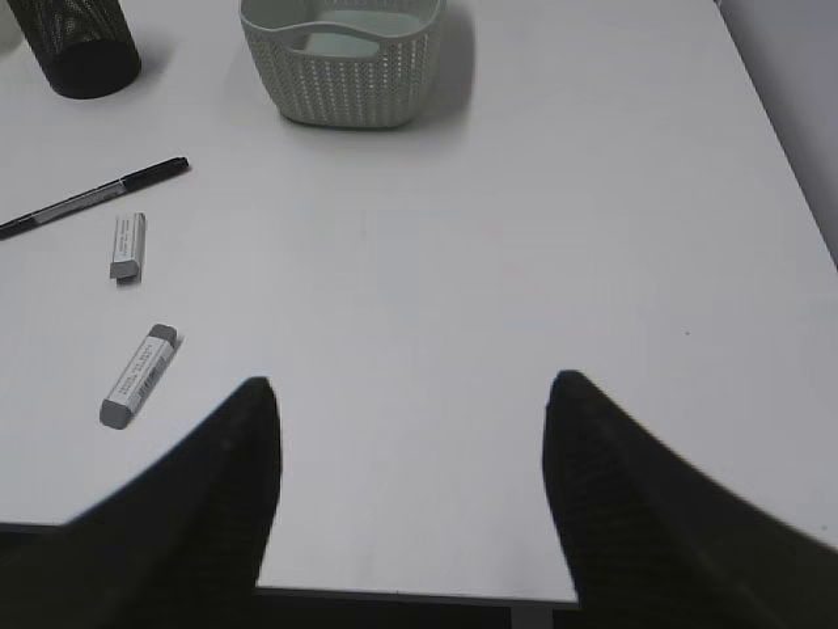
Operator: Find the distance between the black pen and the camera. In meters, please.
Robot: The distance between the lens and the black pen is 0.491 meters.
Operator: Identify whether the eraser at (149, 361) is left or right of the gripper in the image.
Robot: To grasp the eraser at (149, 361), the jaws have to slide left.
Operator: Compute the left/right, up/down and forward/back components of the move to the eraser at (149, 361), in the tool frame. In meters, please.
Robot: The hand-frame displacement from the fingertips to the eraser at (149, 361) is 0.154 meters left, 0.124 meters down and 0.237 meters forward.
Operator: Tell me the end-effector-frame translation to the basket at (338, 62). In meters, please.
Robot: In the tool frame, the basket at (338, 62) is offset from the fingertips by 0.048 meters left, 0.030 meters up and 0.394 meters forward.
